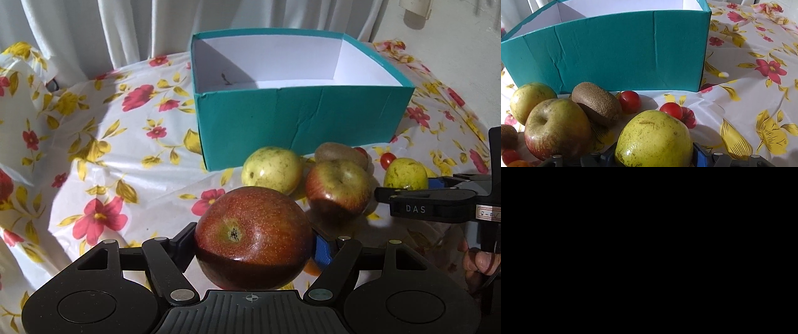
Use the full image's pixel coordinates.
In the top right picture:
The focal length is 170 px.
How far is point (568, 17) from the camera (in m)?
0.319
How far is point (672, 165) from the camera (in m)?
0.104
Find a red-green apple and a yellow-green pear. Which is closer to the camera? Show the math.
Red-green apple: at (558, 127), depth ≈ 12.5 cm
Yellow-green pear: at (656, 143), depth ≈ 10.3 cm
Compare the depths: 10.3 < 12.5
Closer to the camera: yellow-green pear
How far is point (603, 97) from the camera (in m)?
0.167
